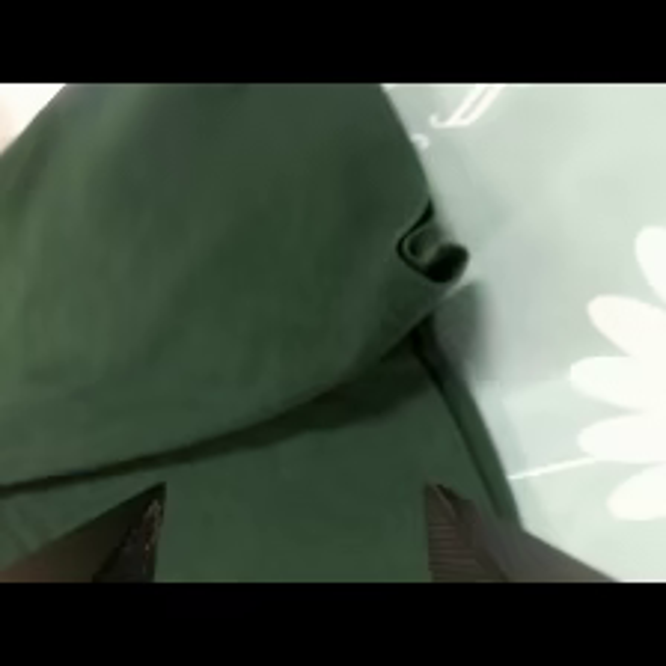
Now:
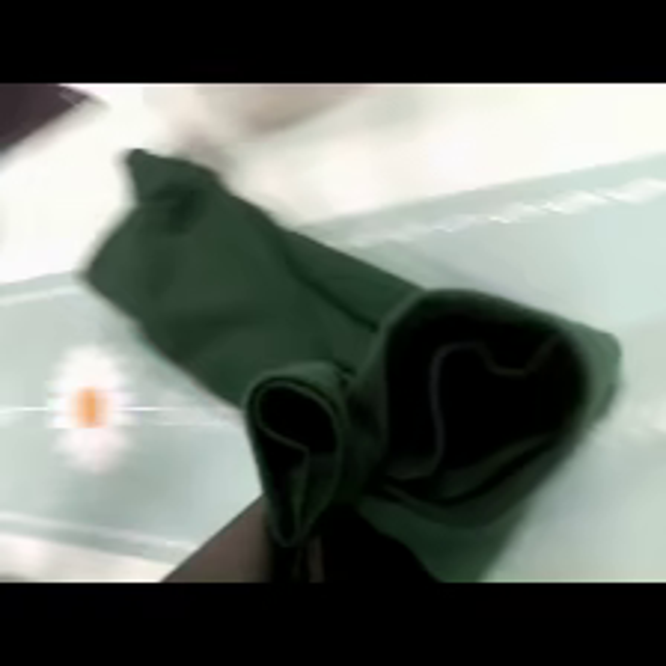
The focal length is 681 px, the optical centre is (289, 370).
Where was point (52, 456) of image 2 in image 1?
out of view
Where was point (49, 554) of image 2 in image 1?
out of view
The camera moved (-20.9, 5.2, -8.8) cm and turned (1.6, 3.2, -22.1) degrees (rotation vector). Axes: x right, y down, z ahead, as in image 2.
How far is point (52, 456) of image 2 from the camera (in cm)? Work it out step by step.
In image 1: out of view, so can't triangulate
Depth by eye ~ 68.5 cm
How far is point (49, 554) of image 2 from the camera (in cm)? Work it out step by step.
In image 1: out of view, so can't triangulate
Depth by eye ~ 68.5 cm
